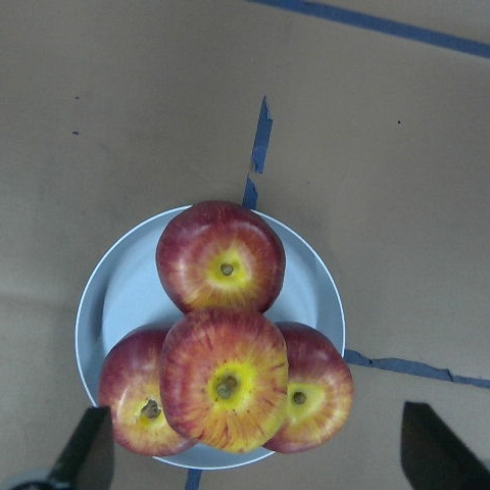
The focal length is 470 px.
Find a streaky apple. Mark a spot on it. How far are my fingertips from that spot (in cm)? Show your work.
Where the fingertips would meet: at (255, 419), depth: about 16.0 cm
Streaky apple: at (221, 257), depth: about 26.4 cm
Forward = object depth - fingertip depth = 26.4 - 16.0 = 10.4 cm
Right of the fingertips: about -1.2 cm
Down from the fingertips: about -5.1 cm
Distance = sqrt(forward^2 + right^2 + down^2) = sqrt(10.4^2 + (-1.2)^2 + (-5.1)^2) = 11.6 cm
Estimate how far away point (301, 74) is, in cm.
33.2
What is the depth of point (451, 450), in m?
0.117
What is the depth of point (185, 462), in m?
0.325
